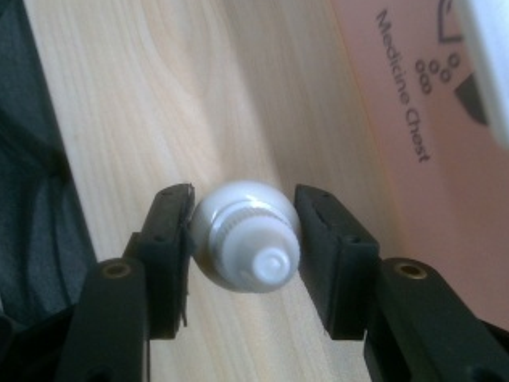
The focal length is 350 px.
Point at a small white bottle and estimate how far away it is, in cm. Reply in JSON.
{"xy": [245, 221], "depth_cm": 7.9}
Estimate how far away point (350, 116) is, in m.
0.158
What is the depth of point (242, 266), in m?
0.077
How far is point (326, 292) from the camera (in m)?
0.077
